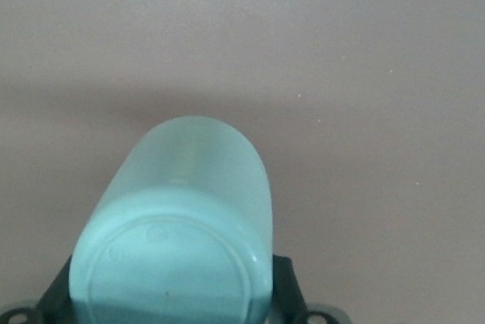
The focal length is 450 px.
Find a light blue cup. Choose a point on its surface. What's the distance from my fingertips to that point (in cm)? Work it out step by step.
Where the fingertips would meet: at (183, 277), depth ≈ 16.4 cm
Light blue cup: at (170, 268), depth ≈ 12.1 cm
Forward = object depth - fingertip depth = 12.1 - 16.4 = -4.3 cm
Right of the fingertips ≈ -0.1 cm
Down from the fingertips ≈ -1.8 cm
Distance = √(forward² + right² + down²) = √((-4.3)² + (-0.1)² + (-1.8)²) = 4.7 cm
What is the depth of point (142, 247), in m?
0.121
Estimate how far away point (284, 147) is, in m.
0.433
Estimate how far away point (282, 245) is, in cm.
45.4
